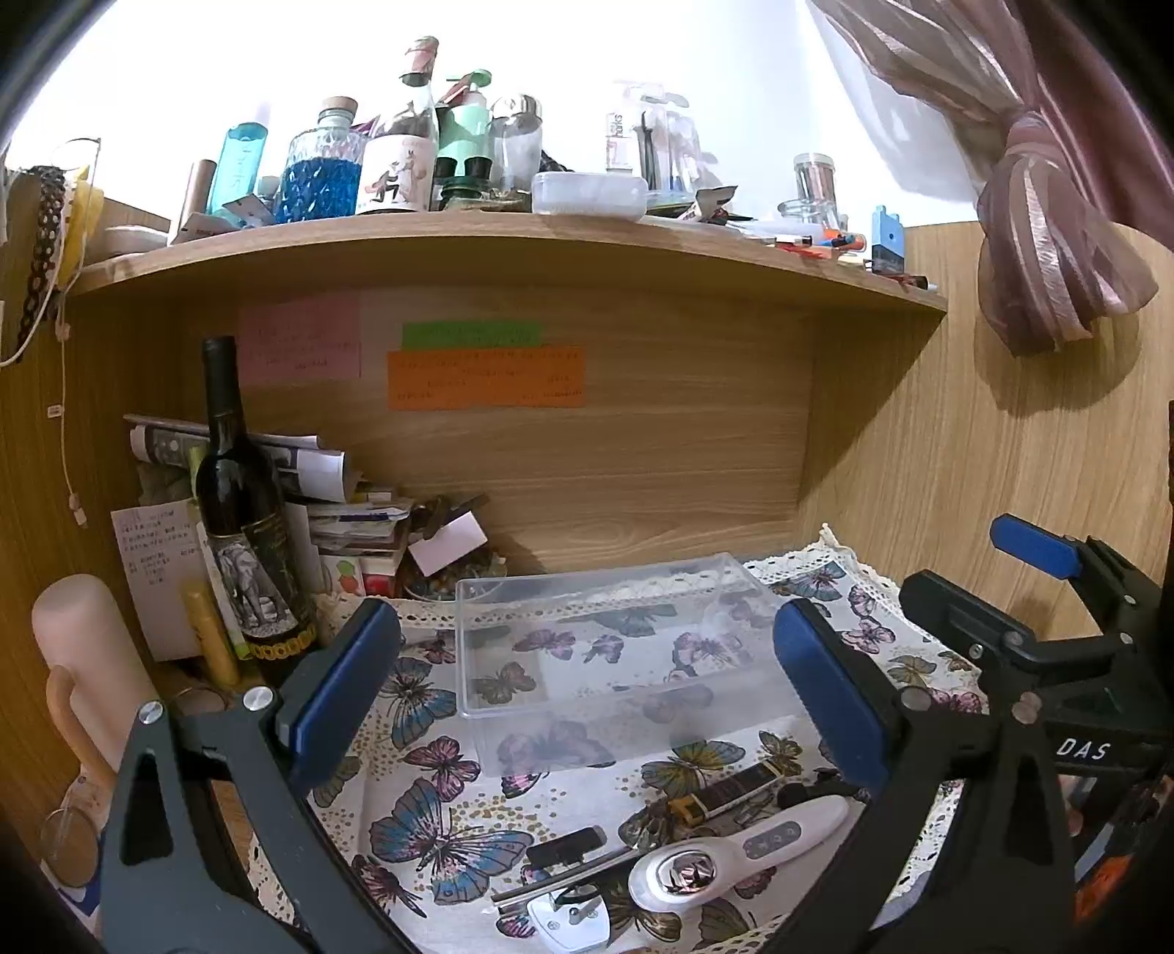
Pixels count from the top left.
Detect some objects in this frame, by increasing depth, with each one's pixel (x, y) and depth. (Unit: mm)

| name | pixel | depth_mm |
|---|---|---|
| clear glass bottle | [321, 175] | 205 |
| white plastic container | [620, 196] | 208 |
| clear glass bottle | [400, 158] | 213 |
| dark wine bottle | [238, 494] | 243 |
| clear glass bottle | [516, 130] | 291 |
| clear plastic box | [555, 672] | 360 |
| green sticky note | [483, 334] | 436 |
| orange sticky note | [541, 376] | 465 |

